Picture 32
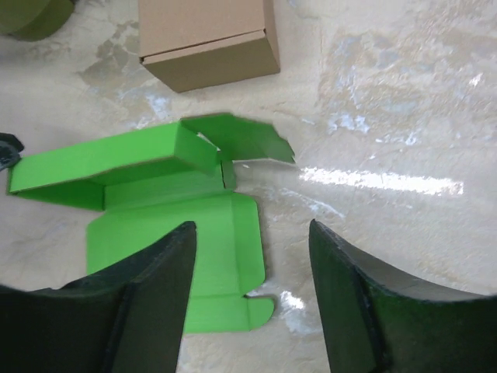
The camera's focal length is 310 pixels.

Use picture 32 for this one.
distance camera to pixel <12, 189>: 18.7 centimeters.
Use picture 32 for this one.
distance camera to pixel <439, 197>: 20.3 centimeters.
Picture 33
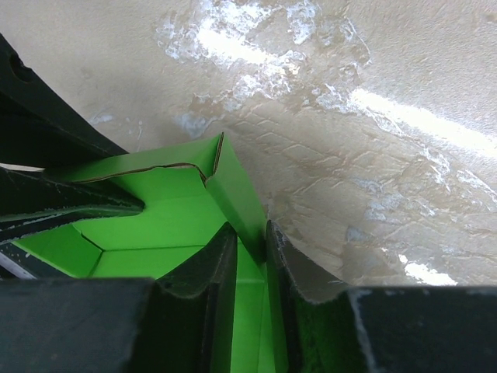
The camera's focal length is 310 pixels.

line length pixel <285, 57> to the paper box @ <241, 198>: 8.2 centimeters.
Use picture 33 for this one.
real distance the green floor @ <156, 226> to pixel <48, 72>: 13.9 centimeters.
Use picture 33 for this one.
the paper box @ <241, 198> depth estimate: 12.7 centimeters.
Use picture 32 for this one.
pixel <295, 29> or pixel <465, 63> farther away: Pixel <295, 29>.
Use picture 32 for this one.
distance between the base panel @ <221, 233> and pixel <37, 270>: 18.5 centimeters.
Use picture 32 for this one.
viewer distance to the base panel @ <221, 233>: 23.7 centimeters.
